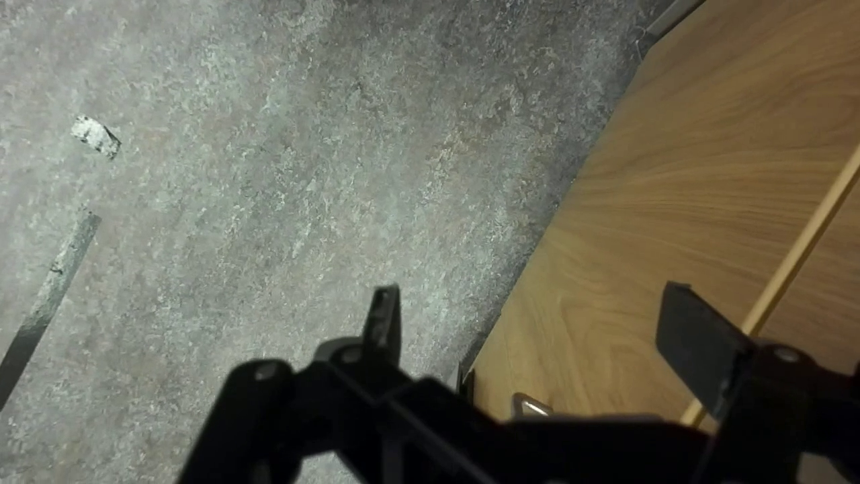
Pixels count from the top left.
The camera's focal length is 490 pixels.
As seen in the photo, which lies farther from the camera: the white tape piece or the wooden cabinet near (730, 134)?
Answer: The white tape piece, I'd say.
